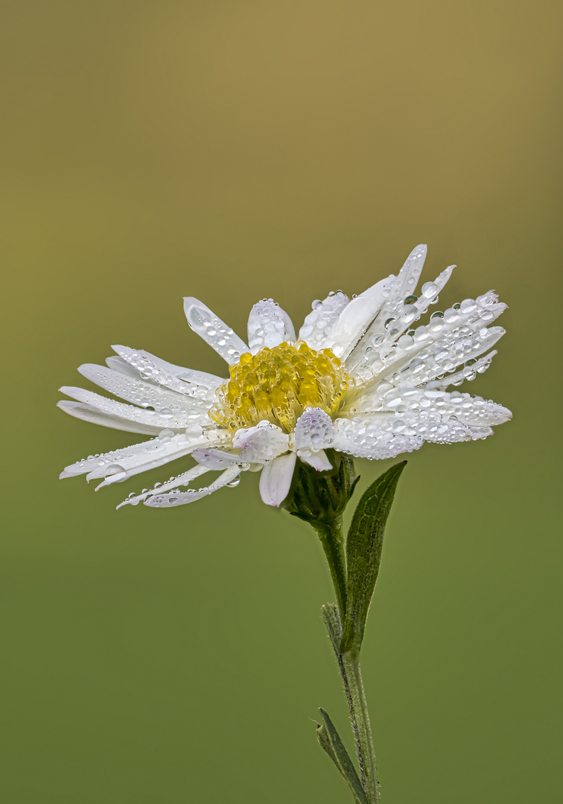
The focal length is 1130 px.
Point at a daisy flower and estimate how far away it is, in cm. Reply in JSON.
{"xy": [297, 390], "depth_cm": 6.1}
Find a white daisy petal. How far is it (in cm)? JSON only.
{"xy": [430, 407], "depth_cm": 5.5}
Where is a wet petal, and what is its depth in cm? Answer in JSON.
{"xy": [131, 412], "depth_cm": 6.1}
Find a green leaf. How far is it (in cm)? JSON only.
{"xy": [366, 552], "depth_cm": 5.6}
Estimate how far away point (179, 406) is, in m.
0.065
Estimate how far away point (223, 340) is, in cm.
7.0
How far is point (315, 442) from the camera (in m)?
0.053
